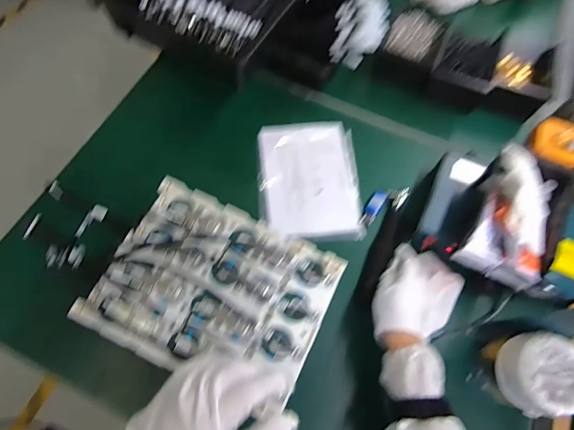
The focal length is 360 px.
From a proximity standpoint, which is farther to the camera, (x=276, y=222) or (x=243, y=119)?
(x=243, y=119)

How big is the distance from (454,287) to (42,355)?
73.5 cm

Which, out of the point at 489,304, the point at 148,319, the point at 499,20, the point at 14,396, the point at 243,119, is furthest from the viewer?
the point at 14,396

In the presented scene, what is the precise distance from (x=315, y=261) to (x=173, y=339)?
0.170m

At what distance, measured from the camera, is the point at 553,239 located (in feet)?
1.494

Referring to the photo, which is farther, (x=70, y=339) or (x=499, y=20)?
(x=499, y=20)

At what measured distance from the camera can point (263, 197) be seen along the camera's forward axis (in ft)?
2.016

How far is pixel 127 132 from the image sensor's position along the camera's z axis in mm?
670

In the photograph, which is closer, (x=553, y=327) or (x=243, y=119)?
(x=553, y=327)

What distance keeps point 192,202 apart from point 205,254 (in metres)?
0.069

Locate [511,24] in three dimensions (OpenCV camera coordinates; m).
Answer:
(0.572, -0.486, 0.920)

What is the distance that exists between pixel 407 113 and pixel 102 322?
636mm

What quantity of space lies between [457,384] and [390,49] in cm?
60.6

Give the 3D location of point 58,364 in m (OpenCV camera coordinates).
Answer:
(-0.443, 0.291, 0.700)

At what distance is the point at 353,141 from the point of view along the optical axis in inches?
26.84

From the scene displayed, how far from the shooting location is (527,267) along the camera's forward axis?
458 millimetres

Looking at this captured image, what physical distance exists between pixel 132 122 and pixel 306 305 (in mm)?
497

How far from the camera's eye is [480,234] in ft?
1.531

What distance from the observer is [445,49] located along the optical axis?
65.8 centimetres

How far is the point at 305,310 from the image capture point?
15.40 inches

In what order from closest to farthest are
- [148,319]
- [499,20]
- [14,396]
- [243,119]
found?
[148,319], [243,119], [499,20], [14,396]

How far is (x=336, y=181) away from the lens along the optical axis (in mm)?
631

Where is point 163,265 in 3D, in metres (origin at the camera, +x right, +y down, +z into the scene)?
(-0.139, 0.057, 0.407)
